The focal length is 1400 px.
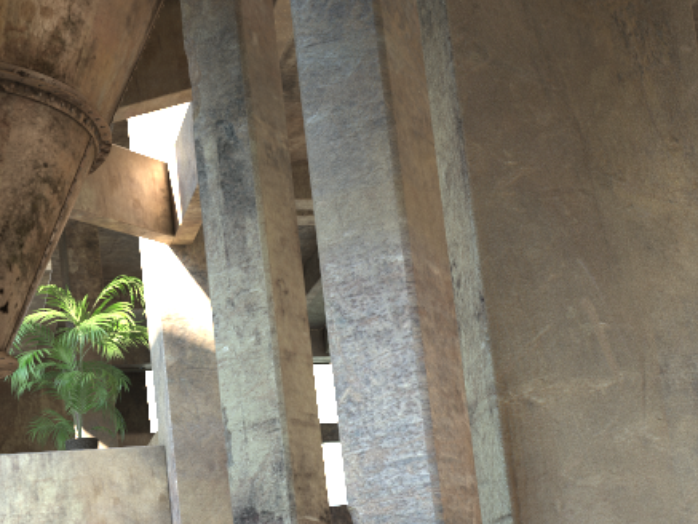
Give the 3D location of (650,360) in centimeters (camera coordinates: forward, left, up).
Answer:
(540, -117, -37)

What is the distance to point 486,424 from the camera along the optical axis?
527 cm

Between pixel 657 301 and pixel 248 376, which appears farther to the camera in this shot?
pixel 248 376

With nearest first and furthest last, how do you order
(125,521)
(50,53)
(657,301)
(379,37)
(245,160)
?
(379,37) < (657,301) < (245,160) < (50,53) < (125,521)

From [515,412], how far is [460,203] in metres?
0.86

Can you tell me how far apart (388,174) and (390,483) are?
970 millimetres

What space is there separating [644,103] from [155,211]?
6866mm

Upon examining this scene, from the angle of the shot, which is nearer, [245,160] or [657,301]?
[657,301]

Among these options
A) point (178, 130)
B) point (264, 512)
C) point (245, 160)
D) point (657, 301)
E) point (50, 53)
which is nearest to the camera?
point (657, 301)

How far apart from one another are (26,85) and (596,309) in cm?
328

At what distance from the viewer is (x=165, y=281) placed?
12205 mm

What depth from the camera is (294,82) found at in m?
18.3

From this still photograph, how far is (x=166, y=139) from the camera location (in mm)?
12612

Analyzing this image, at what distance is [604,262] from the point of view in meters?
5.48

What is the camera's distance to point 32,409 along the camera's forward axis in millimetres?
27951

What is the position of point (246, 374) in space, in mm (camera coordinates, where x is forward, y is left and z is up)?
(6210, 449, -495)

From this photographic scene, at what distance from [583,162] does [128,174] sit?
22.5ft

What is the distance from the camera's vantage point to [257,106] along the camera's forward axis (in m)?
6.56

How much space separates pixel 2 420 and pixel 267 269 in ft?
74.1

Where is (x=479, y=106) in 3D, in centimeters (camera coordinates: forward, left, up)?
(555, -51, 59)

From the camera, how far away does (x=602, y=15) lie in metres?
5.83

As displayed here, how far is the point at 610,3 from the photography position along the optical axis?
586 centimetres

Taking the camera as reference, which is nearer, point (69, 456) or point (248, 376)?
point (248, 376)
